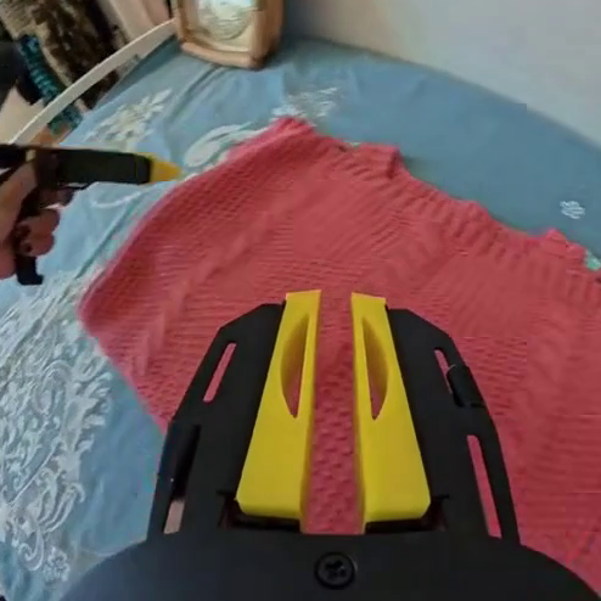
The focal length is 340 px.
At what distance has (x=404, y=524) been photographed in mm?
56

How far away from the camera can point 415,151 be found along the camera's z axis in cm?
34.5

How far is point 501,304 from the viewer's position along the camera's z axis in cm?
23.8

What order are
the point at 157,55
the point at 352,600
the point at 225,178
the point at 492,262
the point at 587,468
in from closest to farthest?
1. the point at 352,600
2. the point at 587,468
3. the point at 492,262
4. the point at 225,178
5. the point at 157,55

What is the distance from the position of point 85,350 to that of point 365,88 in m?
0.498

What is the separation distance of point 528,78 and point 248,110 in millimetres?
398

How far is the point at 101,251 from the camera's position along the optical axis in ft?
1.395

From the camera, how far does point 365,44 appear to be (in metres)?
0.478

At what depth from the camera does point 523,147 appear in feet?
1.012

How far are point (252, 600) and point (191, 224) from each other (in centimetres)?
31.7

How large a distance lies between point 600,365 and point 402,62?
1.626 feet

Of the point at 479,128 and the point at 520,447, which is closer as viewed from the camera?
the point at 520,447

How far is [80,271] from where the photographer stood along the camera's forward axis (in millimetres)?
420

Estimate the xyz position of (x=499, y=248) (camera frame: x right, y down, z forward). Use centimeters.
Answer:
(17.3, -4.7, 26.4)

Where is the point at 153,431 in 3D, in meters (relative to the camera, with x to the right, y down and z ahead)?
(-0.139, 0.119, 0.289)

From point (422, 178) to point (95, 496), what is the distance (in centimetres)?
46.6

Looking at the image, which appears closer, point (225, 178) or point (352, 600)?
point (352, 600)

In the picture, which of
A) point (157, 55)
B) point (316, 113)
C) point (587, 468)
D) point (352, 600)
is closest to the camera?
point (352, 600)

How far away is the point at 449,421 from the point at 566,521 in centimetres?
17.8

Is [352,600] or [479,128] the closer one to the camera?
[352,600]

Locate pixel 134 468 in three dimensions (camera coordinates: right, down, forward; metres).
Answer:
(-0.159, 0.155, 0.277)

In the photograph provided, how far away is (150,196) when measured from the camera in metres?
0.445

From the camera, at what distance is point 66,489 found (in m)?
0.286
